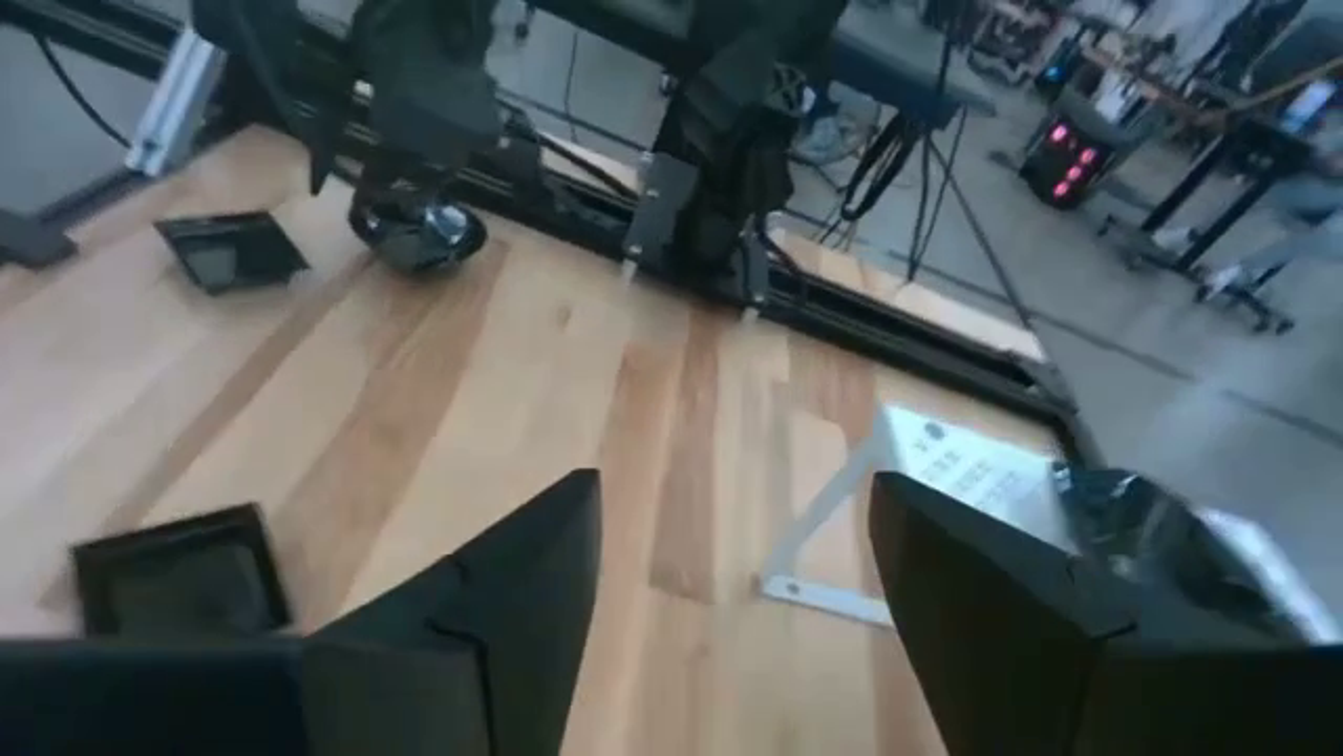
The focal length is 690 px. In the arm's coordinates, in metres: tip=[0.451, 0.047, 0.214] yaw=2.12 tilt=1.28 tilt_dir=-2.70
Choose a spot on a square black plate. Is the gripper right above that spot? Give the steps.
Square black plate: pixel (179, 578)
Spot straight below the gripper: below the picture
Error right in the picture ≈ -0.141 m
Error up in the picture ≈ 0.088 m
Picture right, in the arm's axes = (cos(yaw), sin(yaw)) = (cos(2.12), sin(2.12)) = (-0.522, 0.853)
Picture up, in the arm's axes = (-sin(yaw), cos(yaw)) = (-0.853, -0.522)
Move = error right × picture right + error up × picture up = -0.141 × (-0.522, 0.853) + 0.088 × (-0.853, -0.522) = (-0.001, -0.166) m
Goal = tip + move = (0.451, 0.047) + (-0.001, -0.166) = (0.450, -0.119) m
Distance to move = √((-0.001)² + (-0.166)²) = 0.166 m
Lined up (within 0.02 m)? 0.166 ≥ 0.02, so no
